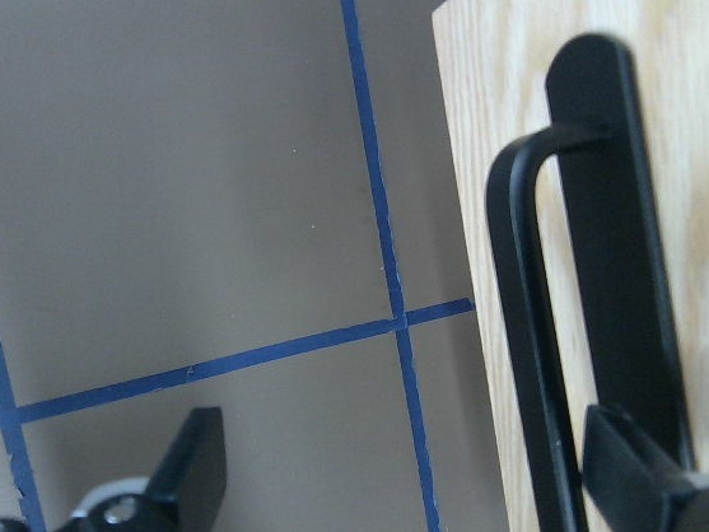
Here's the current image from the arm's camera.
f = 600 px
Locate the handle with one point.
(526, 357)
